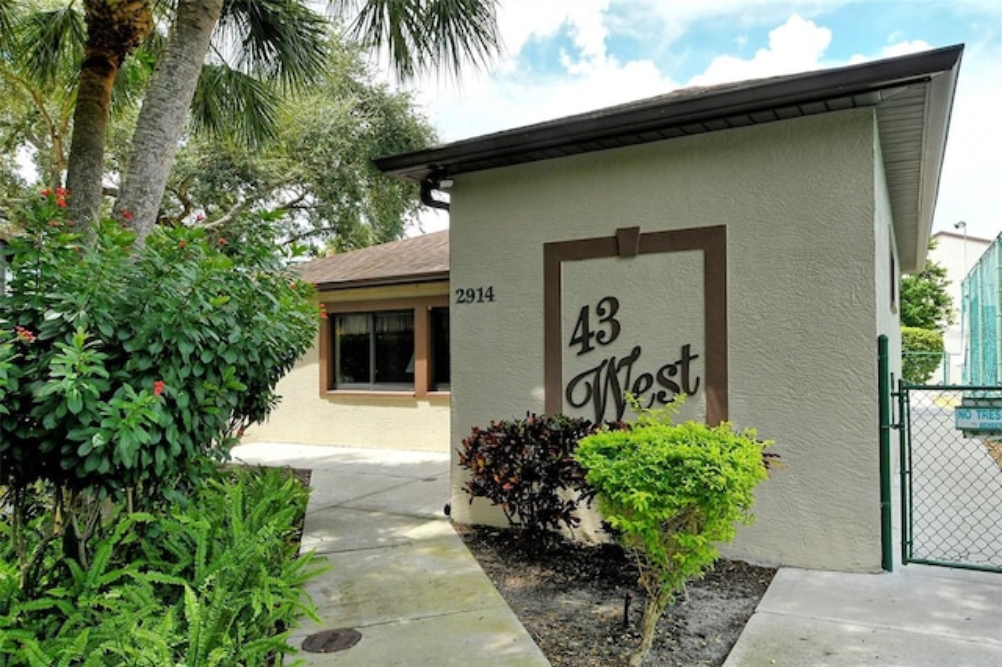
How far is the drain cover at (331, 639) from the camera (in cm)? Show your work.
Edge pixels: (301, 645), (362, 637)
True size: about 35.5 cm
Size in the image = sqrt((362 - 301)^2 + (645 - 637)^2) = 62 px
Focal length: about 620 px
Distance from the camera = focal length * true size / size in the image = 620 * 35.5 / 62 = 355.0 cm
